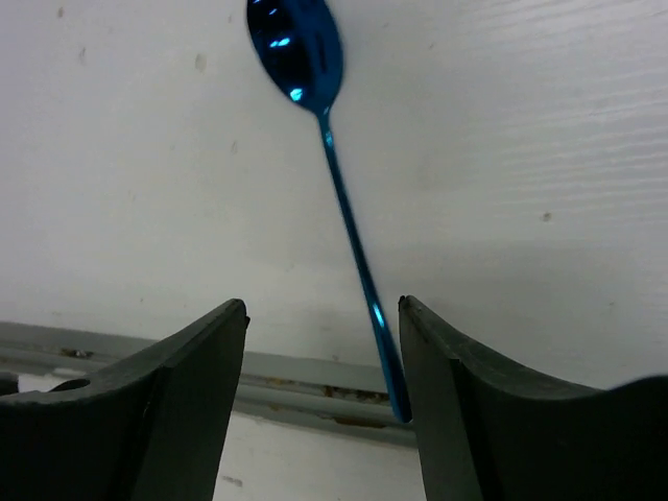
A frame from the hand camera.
Depth to the spot at (x=355, y=22), please.
a. 79 mm
b. 171 mm
c. 252 mm
d. 117 mm
b
Quick one: depth of the spot at (x=64, y=160)?
a. 128 mm
b. 265 mm
b
dist the spot at (x=207, y=484) to the spot at (x=355, y=22)?
a. 98 mm
b. 174 mm
b
Are the camera and the spot at (x=610, y=237) separated by more than 300 mm?
a. No
b. Yes
a
Can you tell how far the spot at (x=286, y=303) is from the camera?
a. 103 mm
b. 222 mm
c. 477 mm
d. 48 mm
b
